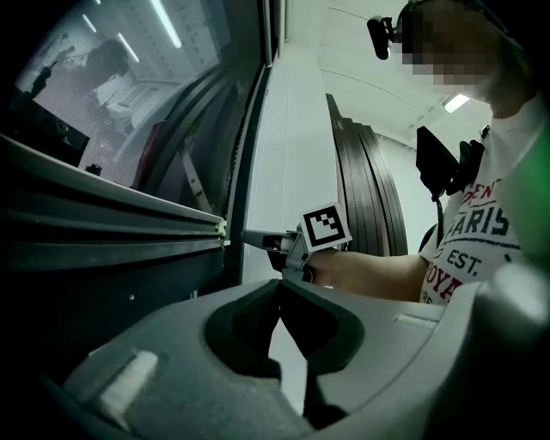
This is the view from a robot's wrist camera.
**I want to know how far pixel (229,252) is from the camera. Tell me briefly.**
Pixel (229,252) lies at roughly 295 mm from the camera.

**Let me know the depth of pixel (185,219). Tell me briefly.**
In camera coordinates, pixel (185,219) has a depth of 149 mm.

**Estimate the true distance between pixel (185,219) and pixel (364,137). Tell me briefly.**
The estimated distance from pixel (364,137) to pixel (185,219) is 853 mm.

**Please report the distance between the lens and pixel (381,207). Tell me briefly.**
Relative to the camera, pixel (381,207) sits at a depth of 503 mm.

**How far off is pixel (232,177) from pixel (333,208)? Tell me briefly.**
A straight line from pixel (333,208) to pixel (232,177) would be 221 mm long.

**how far away is pixel (232,177) from the camera in this shot
Tell me briefly.**
The z-distance from the camera to pixel (232,177) is 278 mm.

**Pixel (333,208) is how far from the camera? Tell me briefly.**
Pixel (333,208) sits 183 mm from the camera.

